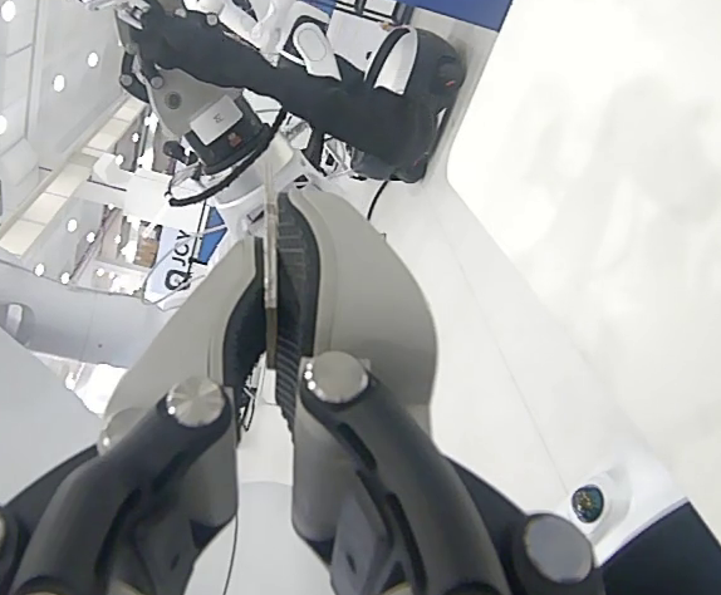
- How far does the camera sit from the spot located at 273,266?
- around 11.4 cm
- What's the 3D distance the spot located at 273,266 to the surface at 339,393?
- around 3.4 cm
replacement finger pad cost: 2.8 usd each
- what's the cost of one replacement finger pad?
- one replacement finger pad costs 2.8 usd.
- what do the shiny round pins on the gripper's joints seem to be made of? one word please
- metal
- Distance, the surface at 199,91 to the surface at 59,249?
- around 600.0 cm
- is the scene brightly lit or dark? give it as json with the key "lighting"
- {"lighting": "bright"}
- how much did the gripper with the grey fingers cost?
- i can't tell what the gripper cost from a photo.
